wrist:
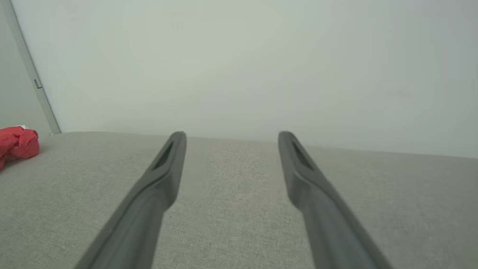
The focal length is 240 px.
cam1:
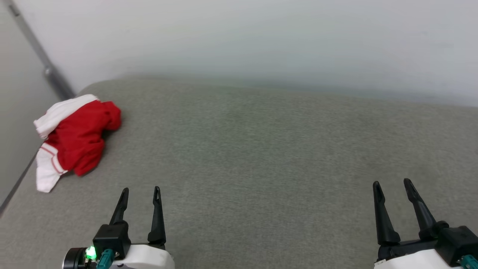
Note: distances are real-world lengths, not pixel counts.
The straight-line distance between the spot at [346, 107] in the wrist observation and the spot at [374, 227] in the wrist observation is 38 centimeters.
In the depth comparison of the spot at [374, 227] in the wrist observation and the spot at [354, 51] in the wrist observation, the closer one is the spot at [374, 227] in the wrist observation.
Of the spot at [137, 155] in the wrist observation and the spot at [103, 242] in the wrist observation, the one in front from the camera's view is the spot at [103, 242] in the wrist observation.
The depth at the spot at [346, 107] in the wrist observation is 59 centimeters.
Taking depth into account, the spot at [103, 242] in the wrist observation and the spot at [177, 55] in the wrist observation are 66 centimeters apart.
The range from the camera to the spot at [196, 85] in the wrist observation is 67 centimeters.
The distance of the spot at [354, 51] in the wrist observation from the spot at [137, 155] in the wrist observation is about 53 centimeters.
